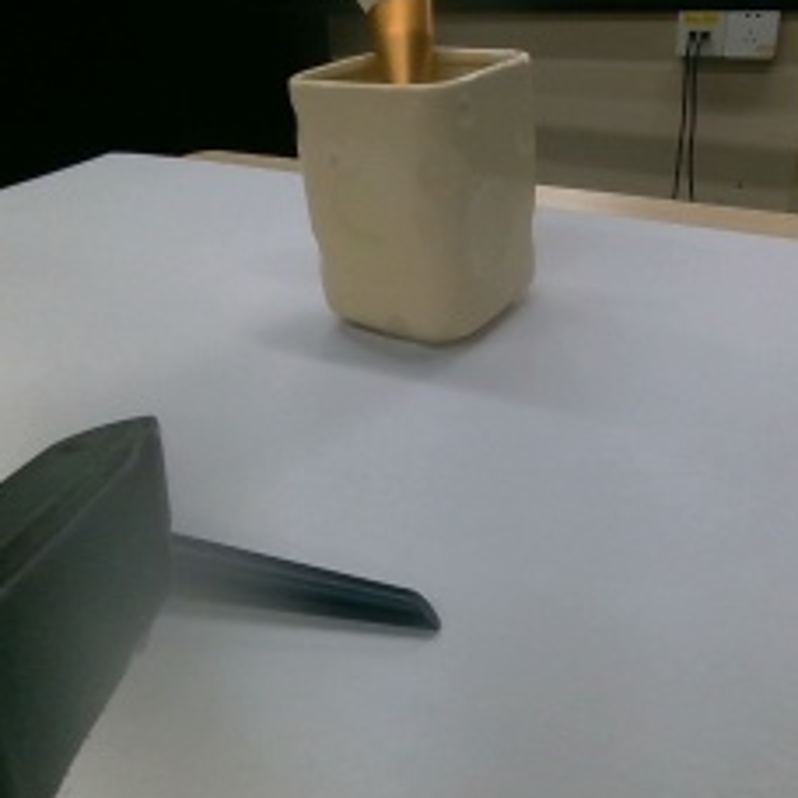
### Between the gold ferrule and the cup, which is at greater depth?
the gold ferrule

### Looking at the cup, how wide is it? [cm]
about 9.5 centimetres

